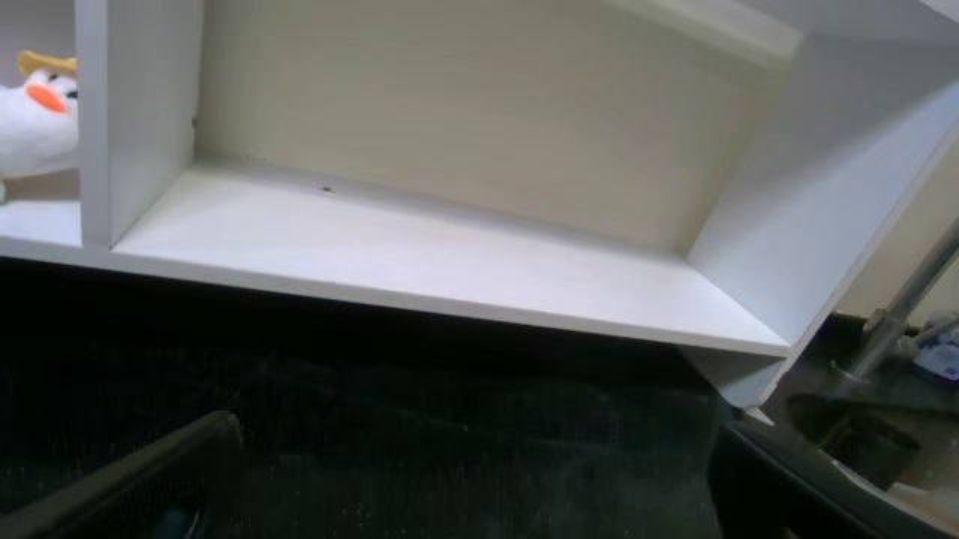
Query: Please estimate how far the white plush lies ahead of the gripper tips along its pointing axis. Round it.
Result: ~19 cm
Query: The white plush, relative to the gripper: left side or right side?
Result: Left
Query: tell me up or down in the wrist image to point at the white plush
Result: Up
